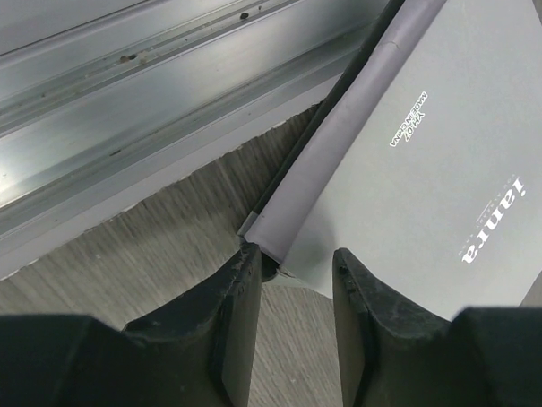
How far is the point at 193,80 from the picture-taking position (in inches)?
6.23

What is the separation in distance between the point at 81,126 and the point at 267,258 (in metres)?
0.084

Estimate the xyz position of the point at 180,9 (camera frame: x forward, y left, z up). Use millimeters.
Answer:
(150, 34, 74)

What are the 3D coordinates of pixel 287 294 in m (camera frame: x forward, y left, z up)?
(0.198, -0.009, -0.046)

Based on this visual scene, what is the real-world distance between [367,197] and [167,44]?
101 millimetres

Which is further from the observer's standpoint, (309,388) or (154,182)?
(309,388)

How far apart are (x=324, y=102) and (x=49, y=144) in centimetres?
10.5

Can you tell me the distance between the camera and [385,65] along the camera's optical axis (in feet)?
0.504

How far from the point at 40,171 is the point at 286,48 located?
10.9cm

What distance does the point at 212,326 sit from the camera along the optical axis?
2.81 inches

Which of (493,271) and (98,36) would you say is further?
(493,271)

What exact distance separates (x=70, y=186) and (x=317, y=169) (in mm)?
92

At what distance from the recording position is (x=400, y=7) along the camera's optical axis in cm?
15.7

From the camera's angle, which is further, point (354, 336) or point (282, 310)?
point (282, 310)

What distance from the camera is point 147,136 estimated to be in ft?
0.510

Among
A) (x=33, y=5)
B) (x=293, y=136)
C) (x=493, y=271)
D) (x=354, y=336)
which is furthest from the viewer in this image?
(x=493, y=271)

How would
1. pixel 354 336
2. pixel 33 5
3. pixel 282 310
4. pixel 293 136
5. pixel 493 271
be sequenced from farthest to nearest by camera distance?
pixel 493 271 > pixel 282 310 > pixel 293 136 > pixel 33 5 > pixel 354 336

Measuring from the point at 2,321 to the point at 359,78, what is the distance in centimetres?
14.7

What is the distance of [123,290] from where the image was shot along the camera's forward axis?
153 mm

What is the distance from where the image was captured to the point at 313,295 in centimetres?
20.8

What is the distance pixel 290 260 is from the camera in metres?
0.155

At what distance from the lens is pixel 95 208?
0.468ft

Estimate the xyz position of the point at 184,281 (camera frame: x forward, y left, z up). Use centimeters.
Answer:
(16.5, 3.6, -3.3)
